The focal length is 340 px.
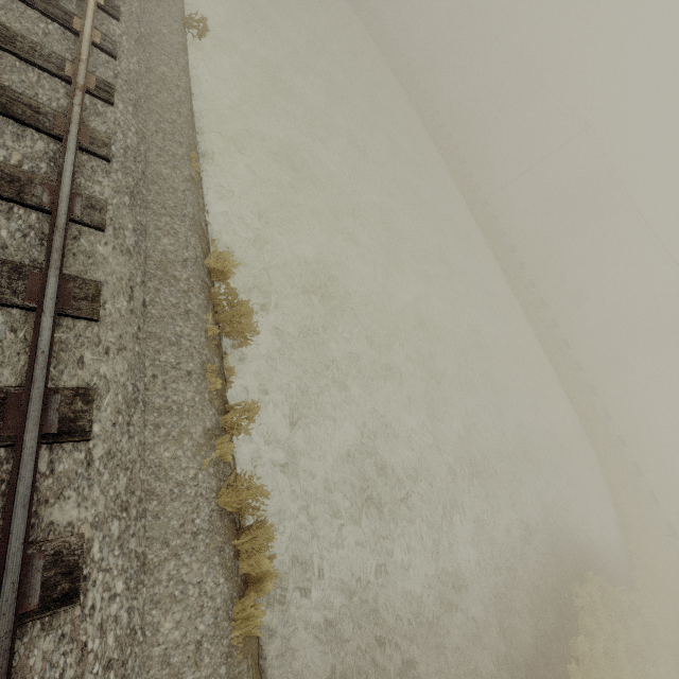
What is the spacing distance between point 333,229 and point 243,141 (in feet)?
12.7

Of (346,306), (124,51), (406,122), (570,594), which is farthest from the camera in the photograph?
(406,122)

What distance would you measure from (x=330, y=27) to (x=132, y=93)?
1148 inches

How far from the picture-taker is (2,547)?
2.73 metres

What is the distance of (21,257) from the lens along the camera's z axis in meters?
3.81

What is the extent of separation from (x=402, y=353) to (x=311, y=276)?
12.8 ft

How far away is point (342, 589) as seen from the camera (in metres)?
5.64

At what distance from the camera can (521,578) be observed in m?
9.40

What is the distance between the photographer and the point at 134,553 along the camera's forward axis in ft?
11.2

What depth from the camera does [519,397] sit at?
56.1 feet

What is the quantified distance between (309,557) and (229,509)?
2.14 metres

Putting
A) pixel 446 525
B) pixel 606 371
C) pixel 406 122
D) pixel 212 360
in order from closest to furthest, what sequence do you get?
pixel 212 360
pixel 446 525
pixel 406 122
pixel 606 371

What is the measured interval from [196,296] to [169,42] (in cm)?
720

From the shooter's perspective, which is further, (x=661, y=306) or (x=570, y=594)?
(x=661, y=306)

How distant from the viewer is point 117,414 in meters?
3.78

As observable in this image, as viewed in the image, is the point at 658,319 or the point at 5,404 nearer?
the point at 5,404

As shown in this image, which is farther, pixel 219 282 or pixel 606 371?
pixel 606 371

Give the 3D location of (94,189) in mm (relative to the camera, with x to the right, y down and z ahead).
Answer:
(-3475, -2133, 4824)

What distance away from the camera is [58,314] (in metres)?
3.78

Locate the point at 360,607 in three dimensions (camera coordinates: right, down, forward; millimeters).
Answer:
(348, 4512, 5719)

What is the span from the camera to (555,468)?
15711 mm
